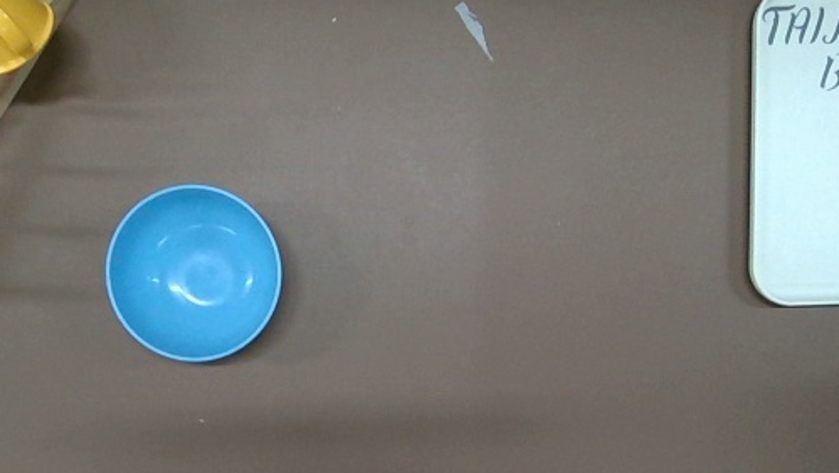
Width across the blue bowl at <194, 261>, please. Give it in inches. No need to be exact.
5in.

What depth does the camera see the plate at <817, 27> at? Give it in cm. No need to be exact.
54cm.

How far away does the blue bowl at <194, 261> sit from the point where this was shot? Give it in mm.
538mm.

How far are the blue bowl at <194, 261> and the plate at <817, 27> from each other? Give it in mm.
551mm.

